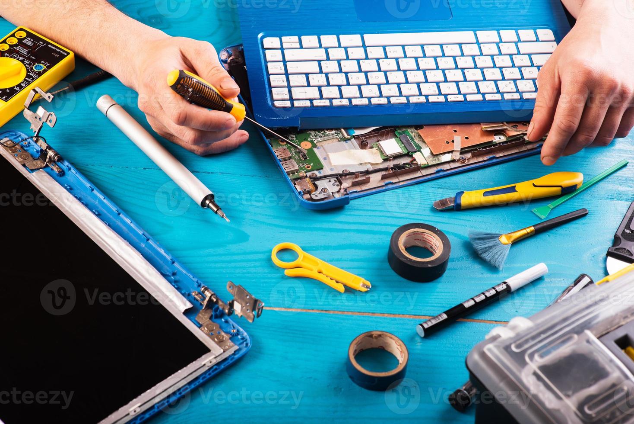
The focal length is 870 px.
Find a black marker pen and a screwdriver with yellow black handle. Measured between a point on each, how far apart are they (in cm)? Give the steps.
Black marker pen: at (482, 300), depth ≈ 72.5 cm
Screwdriver with yellow black handle: at (212, 98), depth ≈ 74.4 cm
Offset across the image ≈ 28.6 cm
Depth offset = 74.4 − 72.5 = 1.9 cm
Straight-line distance = √(offset across the image² + depth offset²) = √(28.6² + 1.9²) = 28.7 cm
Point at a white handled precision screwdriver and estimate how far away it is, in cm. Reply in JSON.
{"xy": [159, 154], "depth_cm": 79.7}
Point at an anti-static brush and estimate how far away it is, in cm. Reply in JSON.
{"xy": [505, 242], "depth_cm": 76.1}
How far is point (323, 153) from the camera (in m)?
0.801
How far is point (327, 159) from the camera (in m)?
0.797
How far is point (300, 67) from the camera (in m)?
0.835
